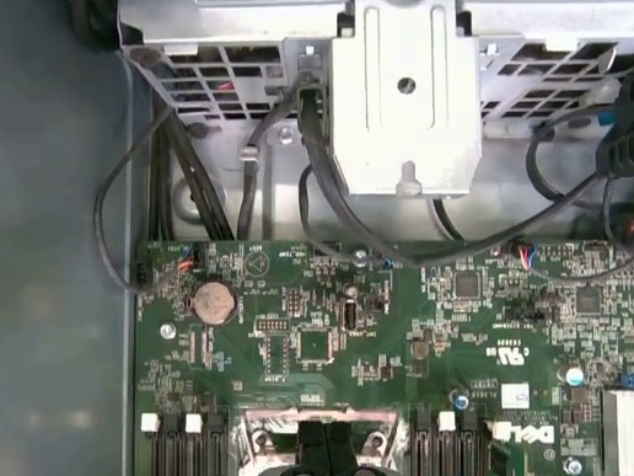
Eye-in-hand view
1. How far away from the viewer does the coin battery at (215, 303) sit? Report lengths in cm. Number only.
23.1
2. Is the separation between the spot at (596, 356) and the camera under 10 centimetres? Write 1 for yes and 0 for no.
0
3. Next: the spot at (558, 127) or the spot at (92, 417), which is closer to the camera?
spot at (92, 417)
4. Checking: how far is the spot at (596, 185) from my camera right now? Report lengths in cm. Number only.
24.0
